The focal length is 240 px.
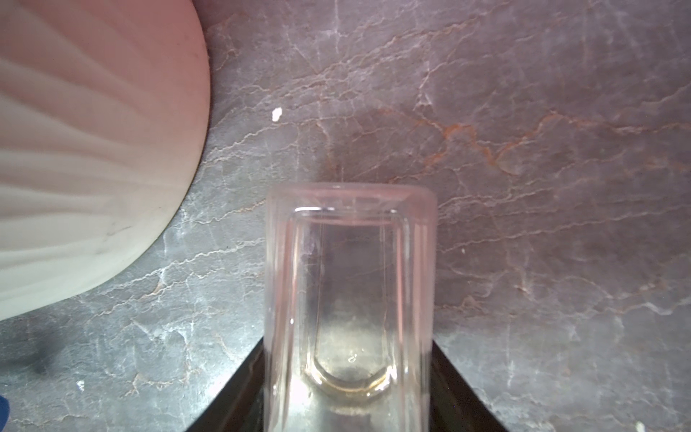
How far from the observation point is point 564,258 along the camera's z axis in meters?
0.12

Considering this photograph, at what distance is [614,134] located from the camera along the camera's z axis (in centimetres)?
12.0

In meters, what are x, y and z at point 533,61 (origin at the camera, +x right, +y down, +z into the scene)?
(0.098, -0.071, 0.124)

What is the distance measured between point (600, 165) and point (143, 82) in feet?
0.68

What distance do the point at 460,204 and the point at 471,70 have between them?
0.215 ft

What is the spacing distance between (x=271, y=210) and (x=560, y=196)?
14.8 cm

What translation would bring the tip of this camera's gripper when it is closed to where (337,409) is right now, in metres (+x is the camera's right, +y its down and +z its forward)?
(-0.001, 0.046, 0.031)

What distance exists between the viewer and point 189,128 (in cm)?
11.9

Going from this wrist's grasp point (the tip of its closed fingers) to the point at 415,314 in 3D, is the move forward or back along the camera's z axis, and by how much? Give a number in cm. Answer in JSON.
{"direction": "forward", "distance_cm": 2.9}

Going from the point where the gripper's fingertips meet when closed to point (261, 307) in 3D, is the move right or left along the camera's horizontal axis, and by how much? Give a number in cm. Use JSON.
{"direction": "left", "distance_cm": 4.2}

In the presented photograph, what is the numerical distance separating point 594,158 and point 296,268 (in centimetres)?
16.0

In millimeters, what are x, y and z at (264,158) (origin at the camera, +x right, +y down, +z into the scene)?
(-42, -26, 133)

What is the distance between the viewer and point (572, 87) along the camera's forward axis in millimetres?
122

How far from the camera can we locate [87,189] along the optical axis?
8.2 centimetres

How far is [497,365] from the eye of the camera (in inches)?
4.78

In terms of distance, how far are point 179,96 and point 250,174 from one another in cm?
4.5

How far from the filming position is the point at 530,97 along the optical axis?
123 mm

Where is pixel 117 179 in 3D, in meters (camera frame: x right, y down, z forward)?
(-0.084, -0.010, 0.091)

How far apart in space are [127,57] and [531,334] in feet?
0.67

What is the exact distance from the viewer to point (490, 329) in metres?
0.12

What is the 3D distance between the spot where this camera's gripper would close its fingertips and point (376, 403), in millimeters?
54

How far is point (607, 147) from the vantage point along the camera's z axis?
12.0 cm
